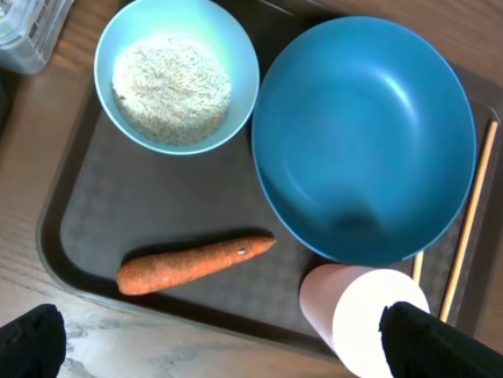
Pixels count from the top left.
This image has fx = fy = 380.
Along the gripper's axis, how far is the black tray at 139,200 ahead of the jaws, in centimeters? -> 20.3 centimetres.
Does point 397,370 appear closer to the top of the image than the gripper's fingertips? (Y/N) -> N.
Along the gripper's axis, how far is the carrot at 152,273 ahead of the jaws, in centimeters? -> 15.6 centimetres.
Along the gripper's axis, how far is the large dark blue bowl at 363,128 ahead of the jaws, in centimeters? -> 27.0 centimetres.
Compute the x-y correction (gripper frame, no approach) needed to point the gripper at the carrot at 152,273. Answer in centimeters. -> 5.1 centimetres left and 10.7 centimetres down.
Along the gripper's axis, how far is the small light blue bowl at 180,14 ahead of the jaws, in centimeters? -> 24.8 centimetres.
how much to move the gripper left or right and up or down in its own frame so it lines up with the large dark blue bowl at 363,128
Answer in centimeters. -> 13.3 centimetres right and 2.9 centimetres down.
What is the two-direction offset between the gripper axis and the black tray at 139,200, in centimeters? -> 6.6 centimetres left and 7.0 centimetres down.
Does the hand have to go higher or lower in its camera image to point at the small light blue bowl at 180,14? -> Up.
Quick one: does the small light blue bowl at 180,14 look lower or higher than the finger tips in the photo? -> Higher.
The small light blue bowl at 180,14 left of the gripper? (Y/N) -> Y.
